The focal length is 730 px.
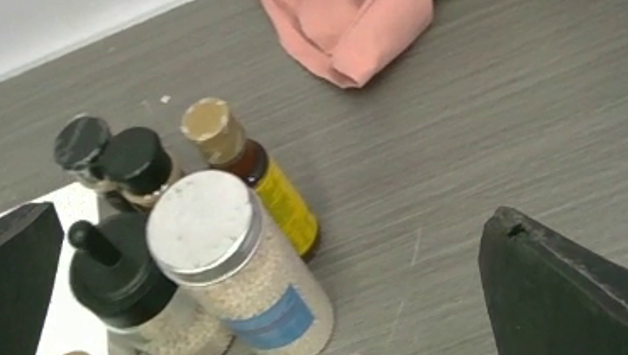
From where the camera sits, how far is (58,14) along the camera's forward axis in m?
0.681

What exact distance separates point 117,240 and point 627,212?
11.92 inches

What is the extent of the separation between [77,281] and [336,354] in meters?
0.163

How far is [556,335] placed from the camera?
0.365 feet

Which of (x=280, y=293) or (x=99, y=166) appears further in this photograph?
(x=99, y=166)

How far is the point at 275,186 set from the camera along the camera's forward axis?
17.00 inches

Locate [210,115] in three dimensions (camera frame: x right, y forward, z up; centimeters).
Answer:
(-5.5, 38.6, 3.3)

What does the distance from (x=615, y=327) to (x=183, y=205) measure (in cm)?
29.1

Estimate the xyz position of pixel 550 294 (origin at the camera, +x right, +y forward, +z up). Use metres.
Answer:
(0.035, 0.113, -0.017)

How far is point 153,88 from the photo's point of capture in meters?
0.626

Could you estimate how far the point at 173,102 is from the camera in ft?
1.999

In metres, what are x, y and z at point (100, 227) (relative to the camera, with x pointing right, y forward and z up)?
(-0.122, 0.414, -0.028)

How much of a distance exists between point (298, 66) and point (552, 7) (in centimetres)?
19.8

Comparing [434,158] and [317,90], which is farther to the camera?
[317,90]

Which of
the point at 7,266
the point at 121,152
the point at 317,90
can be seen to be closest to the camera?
the point at 7,266

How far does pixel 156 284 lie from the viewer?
39.9 centimetres

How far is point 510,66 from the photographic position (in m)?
0.530

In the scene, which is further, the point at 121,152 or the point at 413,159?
the point at 413,159

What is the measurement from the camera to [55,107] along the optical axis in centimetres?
65.1

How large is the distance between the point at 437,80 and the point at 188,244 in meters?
0.266

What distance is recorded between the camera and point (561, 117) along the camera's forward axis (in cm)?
49.9

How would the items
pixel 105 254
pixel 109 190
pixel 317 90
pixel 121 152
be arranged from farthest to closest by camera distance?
pixel 317 90 > pixel 109 190 > pixel 121 152 > pixel 105 254

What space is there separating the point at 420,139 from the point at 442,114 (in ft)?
0.083
